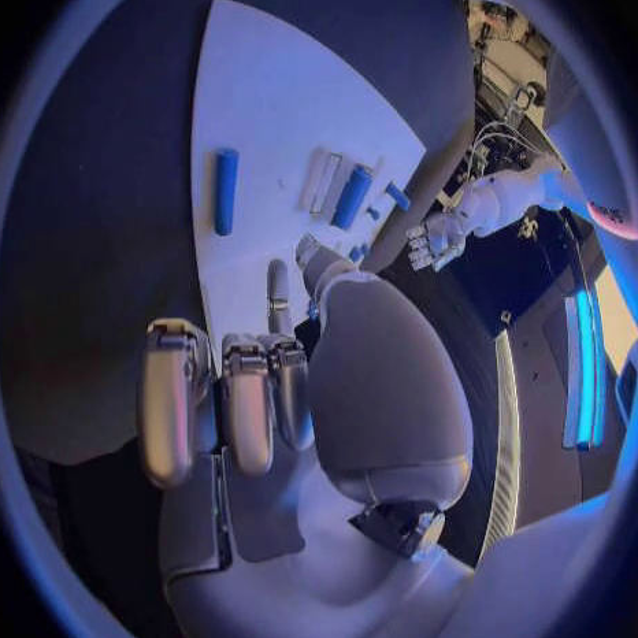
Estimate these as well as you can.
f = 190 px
**Does the surface at <351, 190> lie farther from the camera than the cylinder at pixel <226, 192>?**
Yes

**Depth estimate for the surface at <392, 160>, please. [cm] Leave out the unit.**
23.8

**What is the distance between the camera and the surface at <340, 222>? [cm] Leave out the unit.**
20.5

**the depth at the surface at <279, 196>? [cm] Leave out the unit.**
15.4

**camera to the surface at <336, 222> distance pls
[cm] Leave out the unit.**
20.6

**depth of the surface at <352, 247>
[cm] Leave out the unit.**
35.7

**Distance of the surface at <340, 222> relative to the cylinder at pixel <226, 192>? [cm] Leave out the unit.**
13.6

